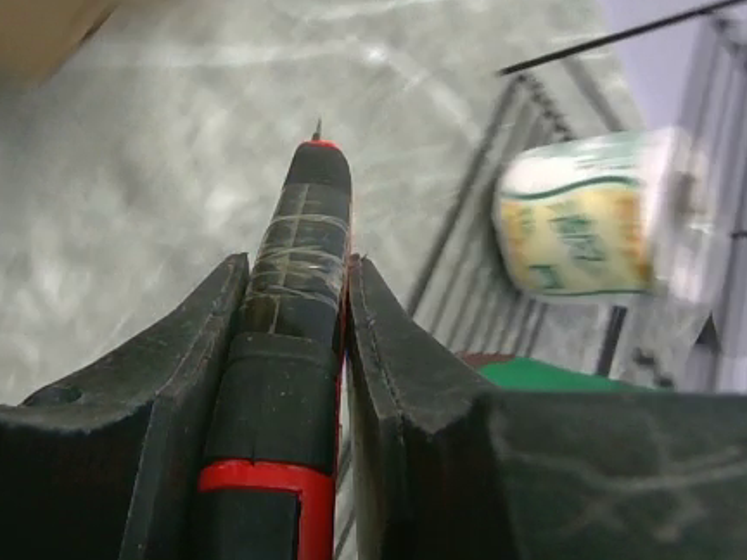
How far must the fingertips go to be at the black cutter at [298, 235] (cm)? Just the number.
1.1
